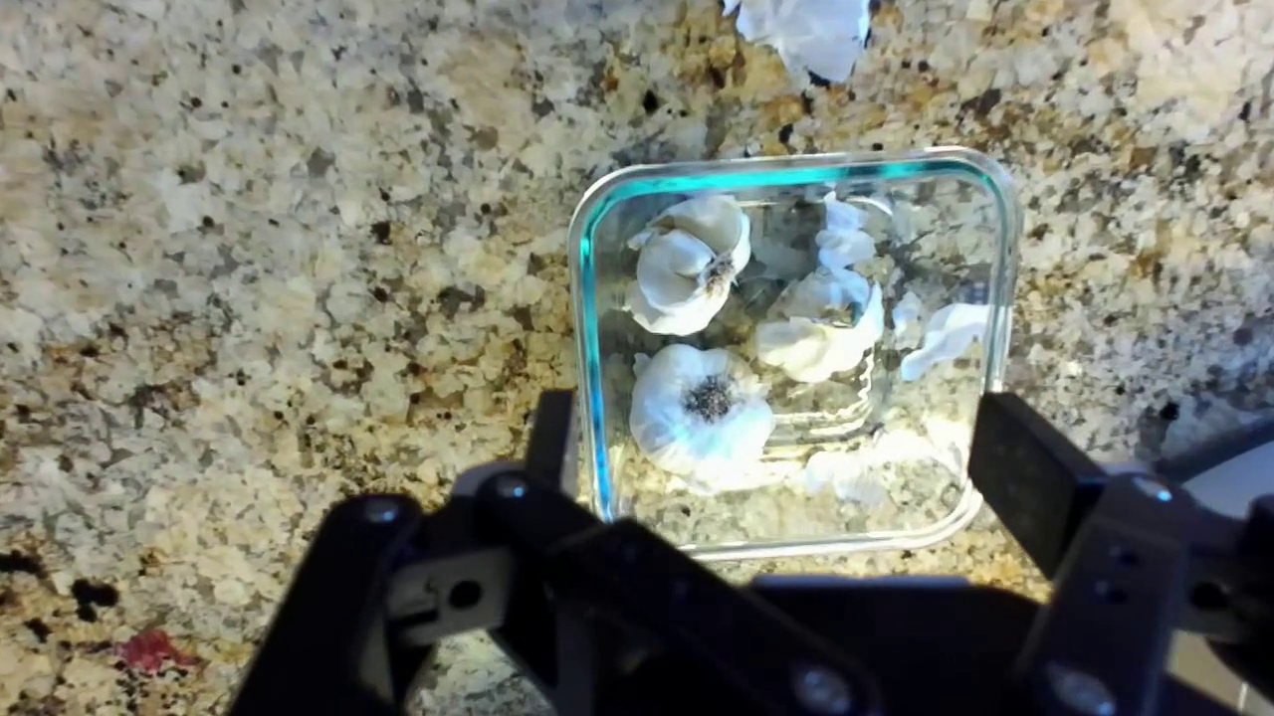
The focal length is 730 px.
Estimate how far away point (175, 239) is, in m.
0.314
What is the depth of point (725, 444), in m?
0.307
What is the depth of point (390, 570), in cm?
9.5
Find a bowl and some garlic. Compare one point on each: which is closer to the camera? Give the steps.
Bowl: pixel (851, 483), depth ~ 37.0 cm
Garlic: pixel (692, 245), depth ~ 29.0 cm
Compare the depths: 29.0 < 37.0
Closer to the camera: garlic
